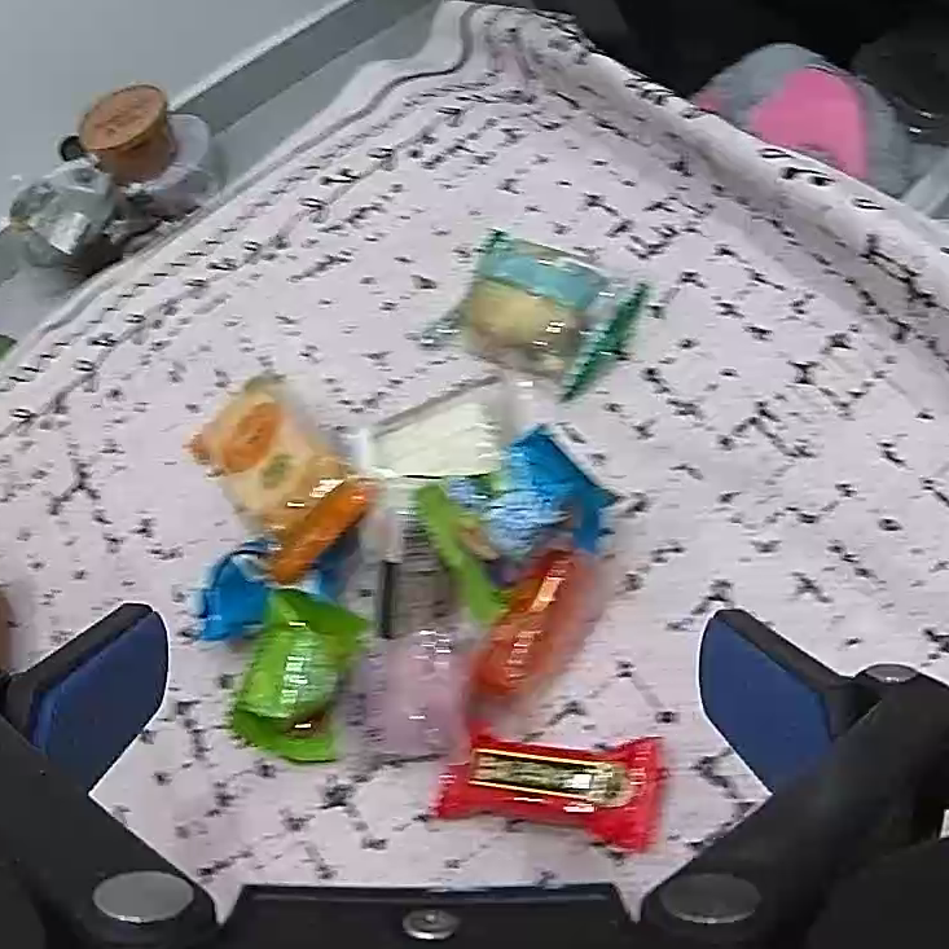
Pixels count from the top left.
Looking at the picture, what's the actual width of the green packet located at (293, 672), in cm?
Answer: roughly 3.4 centimetres
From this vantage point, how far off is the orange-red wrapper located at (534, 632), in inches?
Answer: roughly 11.5 inches
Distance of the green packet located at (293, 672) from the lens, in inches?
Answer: roughly 11.9 inches
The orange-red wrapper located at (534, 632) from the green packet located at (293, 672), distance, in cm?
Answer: roughly 7.9 centimetres
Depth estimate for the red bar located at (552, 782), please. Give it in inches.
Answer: roughly 10.4 inches
